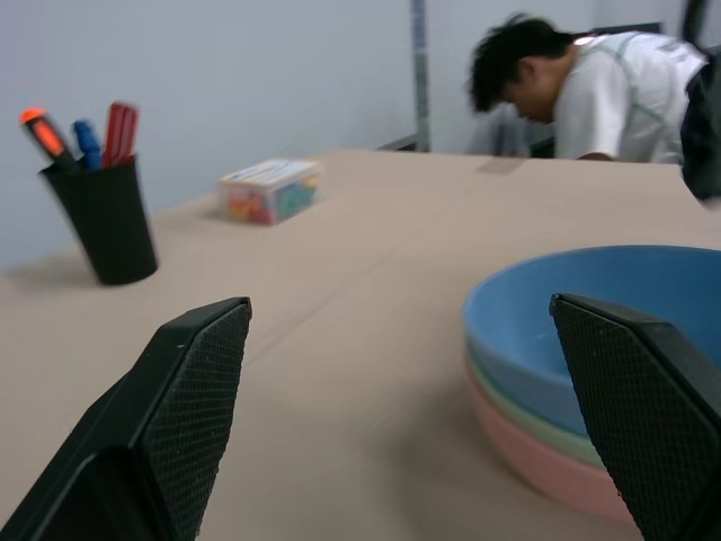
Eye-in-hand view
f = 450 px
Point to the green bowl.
[530, 422]
